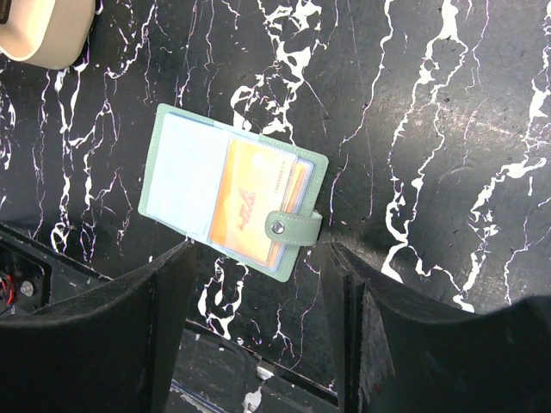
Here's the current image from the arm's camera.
State the lateral offset of the orange-tan credit card at (256, 169) with respect to the gripper tips.
Answer: 5 mm to the left.
How deep is the orange-tan credit card at (256, 169) relative to the fingertips, in the gripper's pointing direction?
(A) 107 mm (B) 214 mm
Answer: (A)
